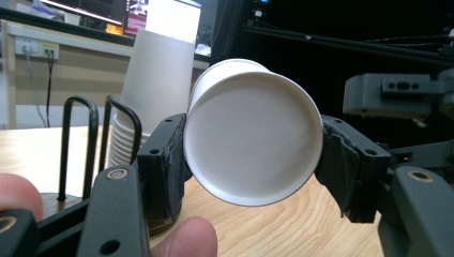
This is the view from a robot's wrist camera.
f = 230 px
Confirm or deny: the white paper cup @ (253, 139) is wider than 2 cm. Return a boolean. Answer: True
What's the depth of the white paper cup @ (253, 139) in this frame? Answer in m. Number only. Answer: 0.097
